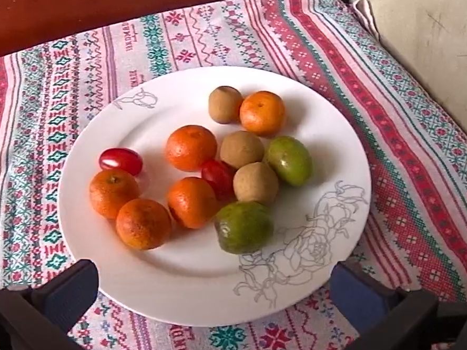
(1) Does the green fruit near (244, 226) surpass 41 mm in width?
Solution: nope
